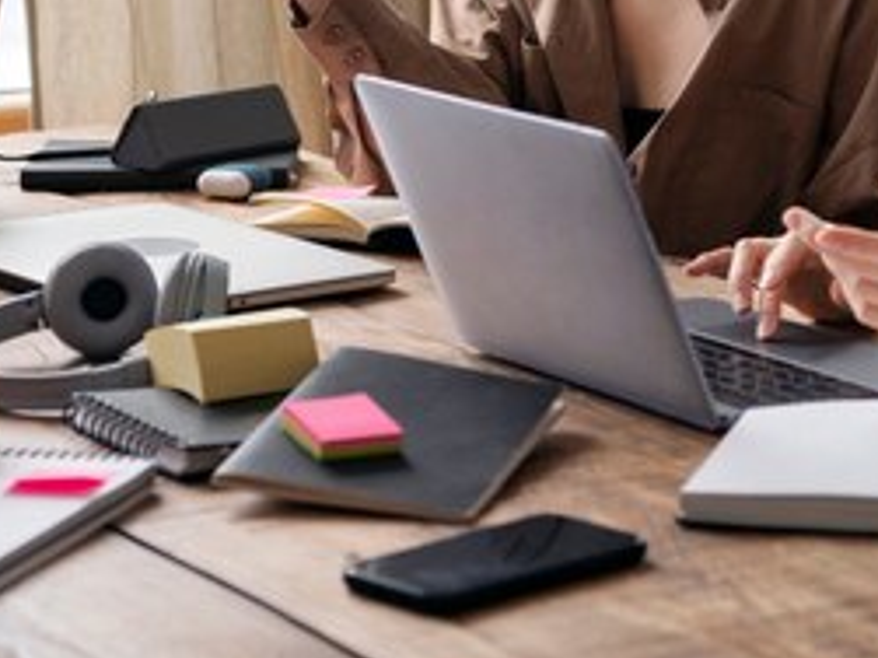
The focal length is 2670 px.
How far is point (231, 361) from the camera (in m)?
1.497
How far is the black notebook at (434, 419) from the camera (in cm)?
138.4
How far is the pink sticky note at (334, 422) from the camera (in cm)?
135.9
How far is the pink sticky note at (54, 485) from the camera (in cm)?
132.6
